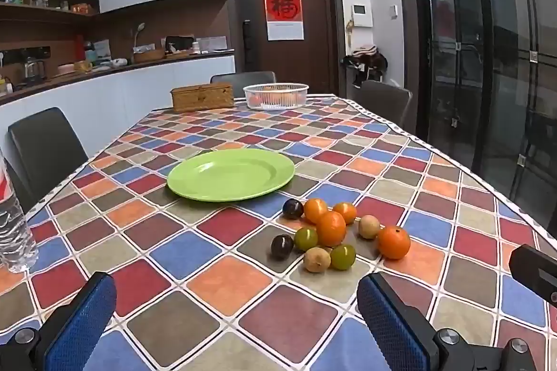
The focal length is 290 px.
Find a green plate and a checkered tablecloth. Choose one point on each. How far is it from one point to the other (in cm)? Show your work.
Green plate: at (231, 174), depth ≈ 52.7 cm
Checkered tablecloth: at (193, 368), depth ≈ 20.1 cm
Offset in the image plane ≈ 17.4 cm
Depth offset = 52.7 − 20.1 = 32.6 cm
Distance = √(offset in the image plane² + depth offset²) = √(17.4² + 32.6²) = 37.0 cm
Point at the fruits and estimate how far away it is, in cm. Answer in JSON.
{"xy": [328, 235], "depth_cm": 31.1}
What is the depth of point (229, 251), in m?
0.338
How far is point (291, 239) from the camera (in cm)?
31.8
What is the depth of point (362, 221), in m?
0.327
